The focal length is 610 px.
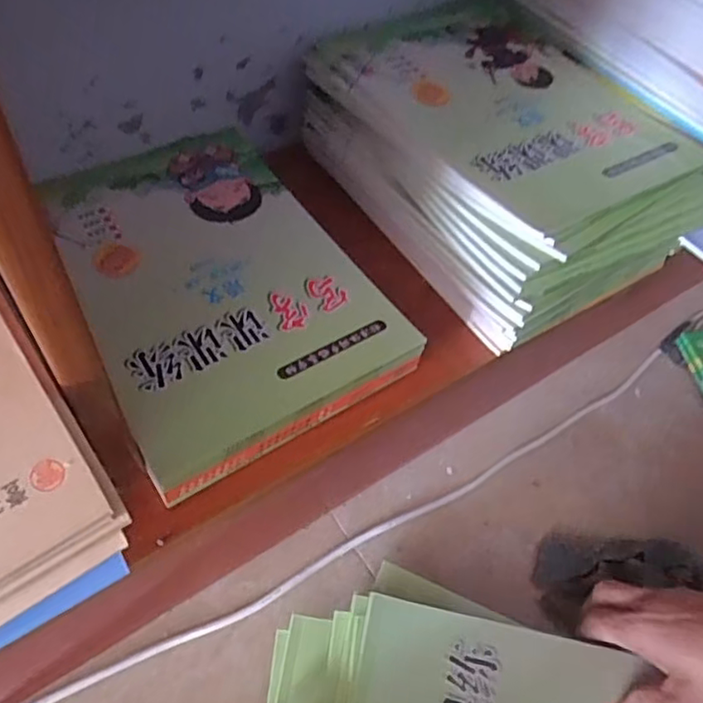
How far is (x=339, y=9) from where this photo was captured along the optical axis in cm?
74.2

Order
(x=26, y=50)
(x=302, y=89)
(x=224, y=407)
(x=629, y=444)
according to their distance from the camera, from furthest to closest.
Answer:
(x=629, y=444), (x=302, y=89), (x=26, y=50), (x=224, y=407)

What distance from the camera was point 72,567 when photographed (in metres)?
0.243

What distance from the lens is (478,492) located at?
52.4 centimetres

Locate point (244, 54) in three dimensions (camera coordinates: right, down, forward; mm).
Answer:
(-84, -233, 477)

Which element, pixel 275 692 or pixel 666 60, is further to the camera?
pixel 666 60

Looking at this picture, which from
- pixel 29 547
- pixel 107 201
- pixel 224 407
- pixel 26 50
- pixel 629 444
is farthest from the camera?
pixel 629 444

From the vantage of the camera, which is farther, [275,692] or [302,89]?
[302,89]

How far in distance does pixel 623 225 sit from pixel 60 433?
0.361 m

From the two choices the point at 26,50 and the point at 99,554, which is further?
the point at 26,50

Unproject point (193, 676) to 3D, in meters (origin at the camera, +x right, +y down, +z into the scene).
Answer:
(-0.110, 0.227, 0.424)

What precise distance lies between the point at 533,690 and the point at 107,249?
395 millimetres

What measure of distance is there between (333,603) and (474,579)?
4.57 inches

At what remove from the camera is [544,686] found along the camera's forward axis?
0.372m

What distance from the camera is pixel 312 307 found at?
40.5 centimetres

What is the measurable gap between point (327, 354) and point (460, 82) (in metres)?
0.265

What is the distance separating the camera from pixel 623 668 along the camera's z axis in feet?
1.218

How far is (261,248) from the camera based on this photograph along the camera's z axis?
17.07 inches

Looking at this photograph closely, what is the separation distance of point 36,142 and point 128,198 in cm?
7.0

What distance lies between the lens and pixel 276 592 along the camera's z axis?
0.459 m

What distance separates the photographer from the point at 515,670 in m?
0.375

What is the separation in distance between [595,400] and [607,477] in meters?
0.079

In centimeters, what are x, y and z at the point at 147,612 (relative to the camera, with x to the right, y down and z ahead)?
(-14.8, 18.9, 44.1)
